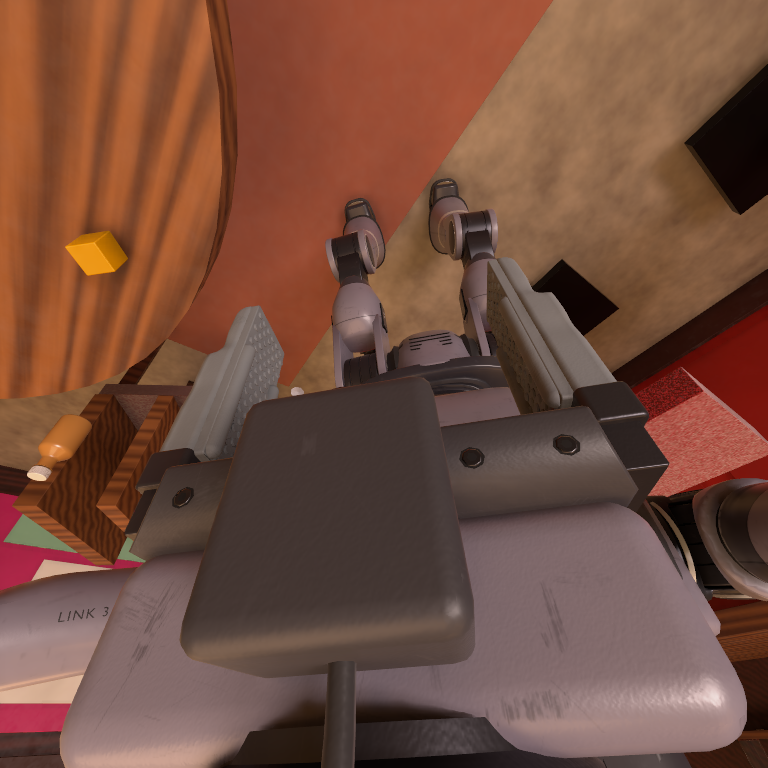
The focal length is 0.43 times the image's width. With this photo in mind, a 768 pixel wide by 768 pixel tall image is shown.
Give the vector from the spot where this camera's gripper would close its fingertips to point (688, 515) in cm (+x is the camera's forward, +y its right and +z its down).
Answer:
(20.4, 31.2, 16.5)

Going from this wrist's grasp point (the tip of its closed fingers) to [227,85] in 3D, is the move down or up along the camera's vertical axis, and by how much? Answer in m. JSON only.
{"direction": "up", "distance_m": 0.333}

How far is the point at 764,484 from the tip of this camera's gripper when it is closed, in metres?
0.36

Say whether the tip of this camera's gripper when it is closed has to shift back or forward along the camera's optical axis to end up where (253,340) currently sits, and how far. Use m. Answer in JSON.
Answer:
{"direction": "back", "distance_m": 0.018}

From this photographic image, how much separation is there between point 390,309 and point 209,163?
1.11 m

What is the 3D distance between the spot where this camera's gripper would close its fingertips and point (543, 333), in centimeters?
7.4

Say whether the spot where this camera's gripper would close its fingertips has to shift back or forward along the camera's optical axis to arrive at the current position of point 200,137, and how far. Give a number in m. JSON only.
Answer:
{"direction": "forward", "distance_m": 0.282}

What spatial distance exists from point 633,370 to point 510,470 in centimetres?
209.7

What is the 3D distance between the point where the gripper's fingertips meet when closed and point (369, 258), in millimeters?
756

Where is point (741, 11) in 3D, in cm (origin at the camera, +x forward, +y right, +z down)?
(93.0, 94.1, -98.0)

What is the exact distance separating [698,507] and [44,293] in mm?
918

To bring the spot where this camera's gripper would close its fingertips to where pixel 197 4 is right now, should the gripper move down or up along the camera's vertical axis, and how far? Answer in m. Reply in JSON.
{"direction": "up", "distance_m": 0.353}

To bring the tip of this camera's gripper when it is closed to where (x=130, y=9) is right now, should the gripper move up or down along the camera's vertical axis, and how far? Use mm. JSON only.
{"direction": "up", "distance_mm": 349}

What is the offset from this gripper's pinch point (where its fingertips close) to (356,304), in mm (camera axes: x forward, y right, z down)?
(607, -56, -139)

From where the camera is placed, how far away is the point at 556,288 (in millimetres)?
1378

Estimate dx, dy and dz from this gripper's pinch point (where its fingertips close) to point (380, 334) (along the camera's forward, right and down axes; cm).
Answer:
(58.8, -0.4, -7.2)

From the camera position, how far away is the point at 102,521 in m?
1.16

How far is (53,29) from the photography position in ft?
1.21

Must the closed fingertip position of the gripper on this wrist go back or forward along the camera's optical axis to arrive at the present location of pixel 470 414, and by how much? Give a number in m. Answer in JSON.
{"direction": "forward", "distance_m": 0.272}

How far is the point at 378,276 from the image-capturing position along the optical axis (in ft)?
4.66
